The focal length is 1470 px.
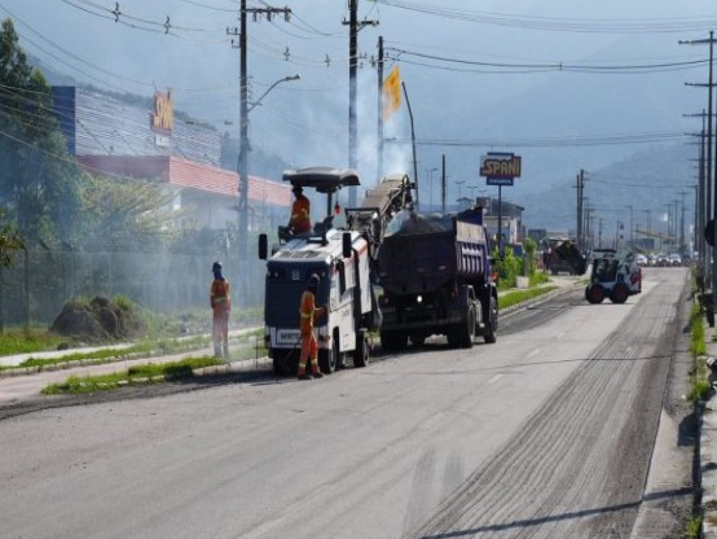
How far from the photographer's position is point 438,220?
34.7 m

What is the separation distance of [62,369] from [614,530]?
19117 millimetres

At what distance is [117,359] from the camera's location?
31548mm

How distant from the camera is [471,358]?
32.0 meters

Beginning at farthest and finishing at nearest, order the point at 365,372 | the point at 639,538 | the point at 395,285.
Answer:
the point at 395,285 > the point at 365,372 > the point at 639,538

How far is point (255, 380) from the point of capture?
86.3 ft

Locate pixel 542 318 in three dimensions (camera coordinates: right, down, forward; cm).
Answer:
(680, 179, 5417)

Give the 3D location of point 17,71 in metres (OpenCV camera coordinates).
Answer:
(-15.49, -8.96, 66.95)

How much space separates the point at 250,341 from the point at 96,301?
438 centimetres

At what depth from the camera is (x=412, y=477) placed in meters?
13.9

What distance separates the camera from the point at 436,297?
34.9 meters

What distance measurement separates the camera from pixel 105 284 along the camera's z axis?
45649 mm

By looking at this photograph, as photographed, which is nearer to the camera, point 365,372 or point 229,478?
point 229,478

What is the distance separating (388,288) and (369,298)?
3.97 m

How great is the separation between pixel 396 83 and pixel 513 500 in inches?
2069

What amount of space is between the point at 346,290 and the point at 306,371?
2.53 meters

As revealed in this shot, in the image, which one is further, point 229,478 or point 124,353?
point 124,353

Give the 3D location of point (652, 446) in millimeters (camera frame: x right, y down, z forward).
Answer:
(3384, 2030, 16878)

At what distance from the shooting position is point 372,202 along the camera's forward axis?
33378 millimetres

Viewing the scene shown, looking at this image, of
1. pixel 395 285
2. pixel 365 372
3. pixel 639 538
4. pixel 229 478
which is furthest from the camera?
pixel 395 285

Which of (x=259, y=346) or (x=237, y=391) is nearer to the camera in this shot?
(x=237, y=391)

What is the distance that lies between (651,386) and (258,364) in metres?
8.94

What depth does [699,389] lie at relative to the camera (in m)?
21.8
